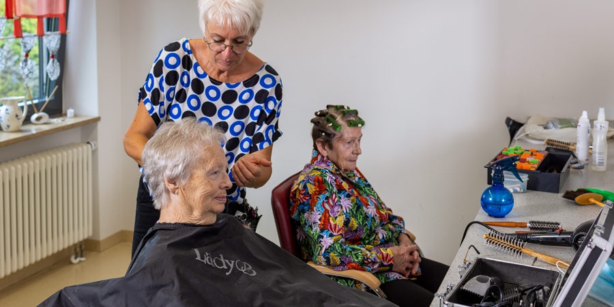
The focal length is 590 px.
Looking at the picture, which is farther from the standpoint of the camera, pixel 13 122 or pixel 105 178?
pixel 105 178

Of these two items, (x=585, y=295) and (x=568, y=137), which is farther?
(x=568, y=137)

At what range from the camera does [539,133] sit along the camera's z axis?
9.65 feet

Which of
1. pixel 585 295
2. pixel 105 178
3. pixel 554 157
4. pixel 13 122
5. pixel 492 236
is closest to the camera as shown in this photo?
pixel 585 295

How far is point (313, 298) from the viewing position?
1677 mm

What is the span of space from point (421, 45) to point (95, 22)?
1.98 metres

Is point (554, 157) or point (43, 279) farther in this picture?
point (43, 279)

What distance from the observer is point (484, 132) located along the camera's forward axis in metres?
3.41

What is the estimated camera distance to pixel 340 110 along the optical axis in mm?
2438

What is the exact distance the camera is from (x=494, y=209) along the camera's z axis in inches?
82.9

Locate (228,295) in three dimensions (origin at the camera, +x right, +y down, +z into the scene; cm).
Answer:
(-22, 39, 162)

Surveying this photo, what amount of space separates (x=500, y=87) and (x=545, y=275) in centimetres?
199

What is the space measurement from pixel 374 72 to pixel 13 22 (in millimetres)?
2033

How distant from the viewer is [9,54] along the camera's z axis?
10.9ft

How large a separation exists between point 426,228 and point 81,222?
2.15 metres

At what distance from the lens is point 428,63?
342 centimetres

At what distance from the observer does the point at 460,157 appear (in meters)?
3.49

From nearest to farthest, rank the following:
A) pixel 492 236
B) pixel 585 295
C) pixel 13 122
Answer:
pixel 585 295, pixel 492 236, pixel 13 122

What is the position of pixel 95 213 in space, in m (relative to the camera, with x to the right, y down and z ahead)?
(-1.38, 0.40, 3.86)

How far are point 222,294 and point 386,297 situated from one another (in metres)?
0.82

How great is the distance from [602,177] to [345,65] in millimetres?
1592

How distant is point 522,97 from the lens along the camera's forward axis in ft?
10.9

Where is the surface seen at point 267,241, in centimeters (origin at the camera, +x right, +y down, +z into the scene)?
(-13, 29, 196)
